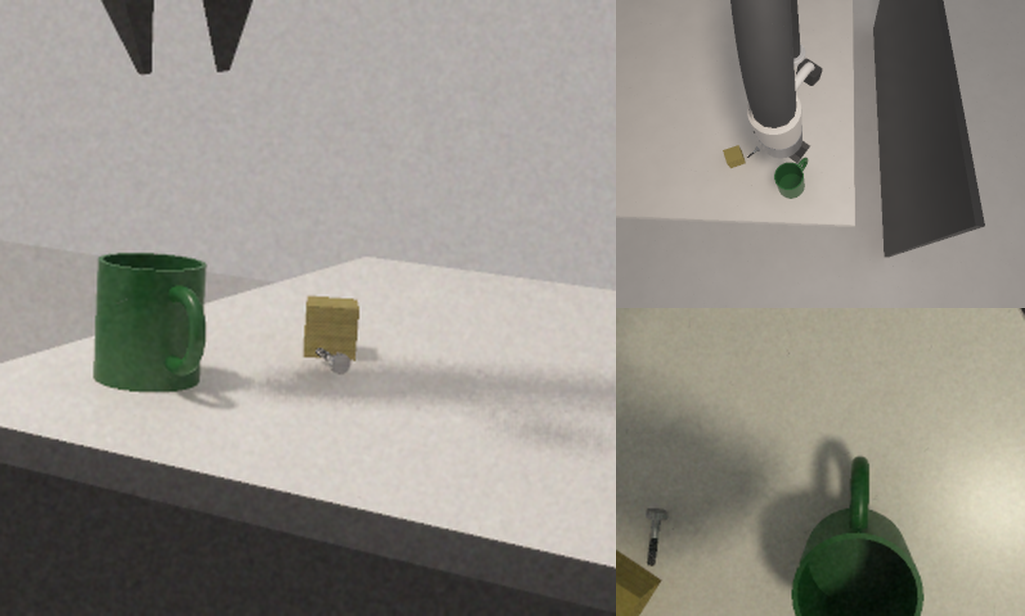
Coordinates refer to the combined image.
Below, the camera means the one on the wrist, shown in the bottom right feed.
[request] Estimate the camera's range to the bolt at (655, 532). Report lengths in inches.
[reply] 13.3 inches
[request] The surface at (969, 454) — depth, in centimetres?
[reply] 33.2 centimetres
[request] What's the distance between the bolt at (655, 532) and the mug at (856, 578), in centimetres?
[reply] 13.9 centimetres
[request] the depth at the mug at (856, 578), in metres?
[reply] 0.338 metres
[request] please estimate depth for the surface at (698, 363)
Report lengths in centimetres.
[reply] 33.8 centimetres
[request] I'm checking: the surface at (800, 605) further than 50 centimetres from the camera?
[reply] No
